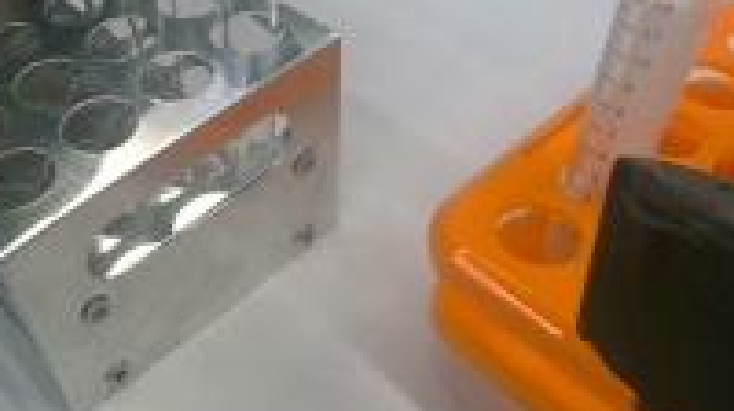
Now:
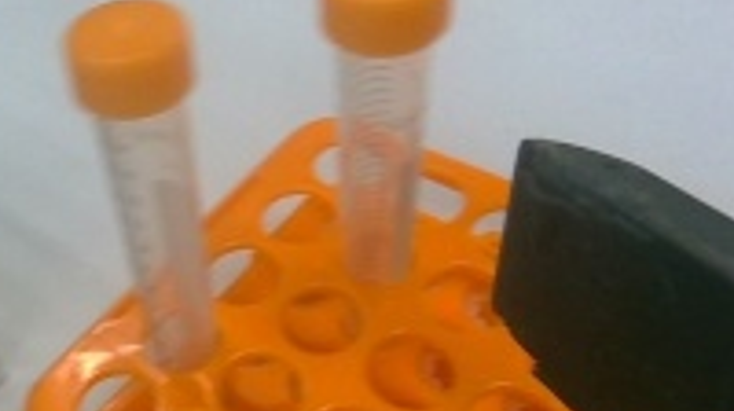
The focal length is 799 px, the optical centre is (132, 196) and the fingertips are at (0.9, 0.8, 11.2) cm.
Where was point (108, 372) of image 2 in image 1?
[525, 194]
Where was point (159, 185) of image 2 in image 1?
out of view
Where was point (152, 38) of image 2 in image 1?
out of view
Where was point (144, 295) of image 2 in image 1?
[594, 117]
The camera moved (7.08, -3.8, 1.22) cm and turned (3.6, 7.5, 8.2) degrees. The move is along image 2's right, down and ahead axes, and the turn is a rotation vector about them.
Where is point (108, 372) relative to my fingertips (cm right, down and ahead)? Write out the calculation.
Match in image 1: (525, 194)
Lens distortion: small
With the camera's turn undone = (525, 194) rotated by (-3.6, -7.5, -8.2) degrees = (402, 197)
Shift in x = 402 − 108 = 294 px
Pixels from centre = 402 − 132 = 270 px
Depth = (focal length × move right − pixels from centre × move ahead) / shift = (799 × 7.08 − 270 × 1.22) / 294 = (5656.92 − 329.4) / 294 = 5327.52 / 294 = 18.1 cm
Right of the camera = (x − centre x) × depth / focal length = (108 − 132) × 18.1 / 799 = -0.5 cm
Down from the camera = (y − centre y) × depth / focal length = (372 − 196) × 18.1 / 799 = 4.0 cm
Offset = (right, down, depth) − fingertips = (-0.5, 4.0, 18.1) − (0.9, 0.8, 11.2) = (-1.4, 3.2, 6.9) cm
Is that point where the fingertips would close? no
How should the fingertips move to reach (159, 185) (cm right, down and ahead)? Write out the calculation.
Match in image 1: out of view, so can't triangulate
Estimated depth ≈ 14.3 cm
Right of the camera = (x − centre x) × depth / focal length = (159 − 132) × 14.3 / 799 = 0.5 cm
Down from the camera = (y − centre y) × depth / focal length = (185 − 196) × 14.3 / 799 = -0.2 cm
Offset = (right, down, depth) − fingertips = (0.5, -0.2, 14.3) − (0.9, 0.8, 11.2) = (-0.4, -1.0, 3.1) cm
Is that point where the fingertips would close? no
